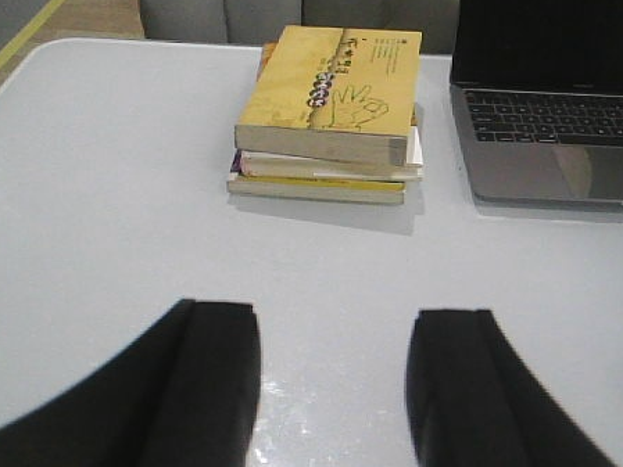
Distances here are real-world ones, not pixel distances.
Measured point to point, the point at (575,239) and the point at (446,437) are 51.3 cm apart.
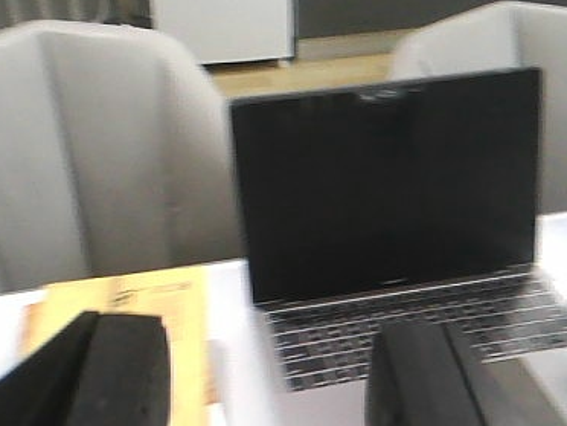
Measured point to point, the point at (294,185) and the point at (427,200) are 13.3 cm apart.
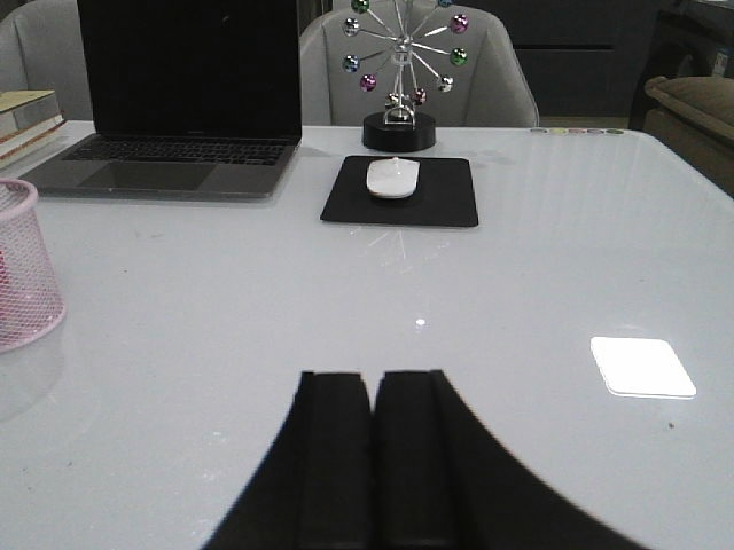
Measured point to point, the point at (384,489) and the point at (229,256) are 45.9 cm apart.
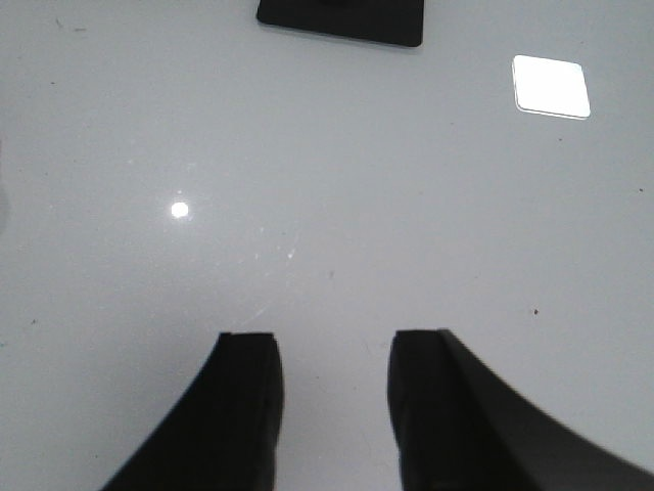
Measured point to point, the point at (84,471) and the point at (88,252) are 14.4 cm apart.
